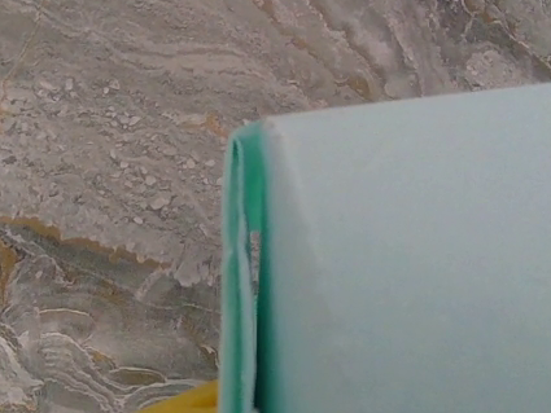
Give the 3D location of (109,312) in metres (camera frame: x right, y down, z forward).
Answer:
(-0.052, 0.033, 0.155)

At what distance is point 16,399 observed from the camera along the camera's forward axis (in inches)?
5.62

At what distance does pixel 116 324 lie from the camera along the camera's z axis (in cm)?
15.6

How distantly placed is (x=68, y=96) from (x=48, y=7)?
0.092 feet

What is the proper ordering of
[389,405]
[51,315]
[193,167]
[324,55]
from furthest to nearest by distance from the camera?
1. [324,55]
2. [193,167]
3. [51,315]
4. [389,405]

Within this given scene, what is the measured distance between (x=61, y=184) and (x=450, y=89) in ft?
0.528

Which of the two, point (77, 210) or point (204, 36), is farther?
point (204, 36)

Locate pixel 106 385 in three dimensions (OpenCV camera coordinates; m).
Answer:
(-0.052, 0.055, 0.154)

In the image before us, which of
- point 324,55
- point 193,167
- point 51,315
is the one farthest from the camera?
point 324,55

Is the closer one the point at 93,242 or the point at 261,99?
the point at 93,242

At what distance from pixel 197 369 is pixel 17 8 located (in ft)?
0.413

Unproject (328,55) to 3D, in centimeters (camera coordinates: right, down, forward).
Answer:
(2.0, -5.8, 19.5)

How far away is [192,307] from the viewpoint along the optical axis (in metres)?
0.166

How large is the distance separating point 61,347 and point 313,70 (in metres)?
0.129

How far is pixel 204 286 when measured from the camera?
16.9 centimetres

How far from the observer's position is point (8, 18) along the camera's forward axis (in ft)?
0.487

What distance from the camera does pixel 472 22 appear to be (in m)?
0.228

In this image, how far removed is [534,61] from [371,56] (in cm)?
9.3

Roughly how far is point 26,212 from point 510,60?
213mm

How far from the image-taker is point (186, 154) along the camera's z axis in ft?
0.554

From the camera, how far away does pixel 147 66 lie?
0.542 feet

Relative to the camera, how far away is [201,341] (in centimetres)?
16.7

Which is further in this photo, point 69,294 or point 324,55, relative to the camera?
point 324,55
